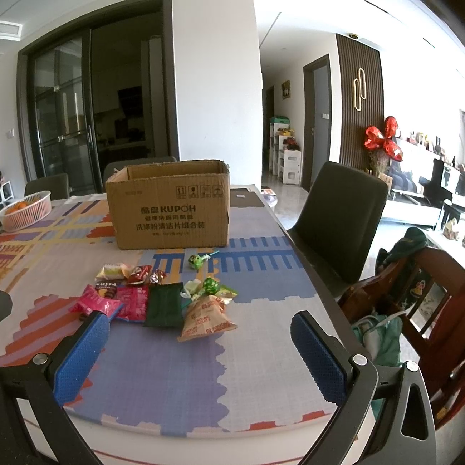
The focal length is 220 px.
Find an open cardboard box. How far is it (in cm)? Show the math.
Position in the image: (170, 211)
Edge pixels: (108, 207), (230, 202)
Size in the image = √((230 − 108)² + (207 − 202)²) = 122 px
Actual size ≈ 22.9 cm
Distance from the camera = focal length × actual size ÷ size in the image = 220 × 22.9 ÷ 122 = 41.3 cm
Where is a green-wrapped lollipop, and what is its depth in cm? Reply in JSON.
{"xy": [196, 261], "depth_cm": 37.2}
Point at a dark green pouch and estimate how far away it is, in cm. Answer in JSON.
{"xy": [165, 304], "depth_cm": 29.7}
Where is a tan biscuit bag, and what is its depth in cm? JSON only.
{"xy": [206, 318], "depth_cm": 24.4}
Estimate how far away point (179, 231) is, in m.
0.42
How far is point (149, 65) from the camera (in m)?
1.28
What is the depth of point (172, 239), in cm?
43.2
